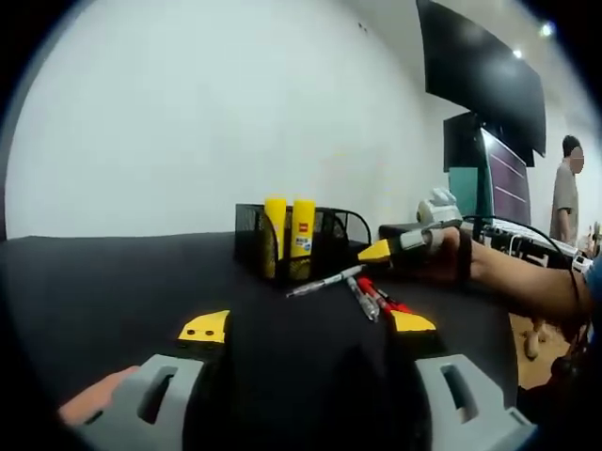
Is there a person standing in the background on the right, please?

Yes, someone is standing in the background on the right.

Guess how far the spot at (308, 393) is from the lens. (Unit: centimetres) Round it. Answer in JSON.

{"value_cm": 9}

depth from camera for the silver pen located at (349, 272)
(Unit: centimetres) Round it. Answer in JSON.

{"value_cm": 28}

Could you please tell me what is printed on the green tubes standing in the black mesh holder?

The tubes in the mesh holder are actually yellow, and the printing on them is too blurry to read.

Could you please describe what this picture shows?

A gripper with yellow-tipped jaws faces a dark table with a black mesh holder and some pens, while an arm reaches in from the right with another yellow-tipped tool and a person stands in the background.

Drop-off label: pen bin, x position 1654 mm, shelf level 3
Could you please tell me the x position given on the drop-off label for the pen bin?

1654 mm

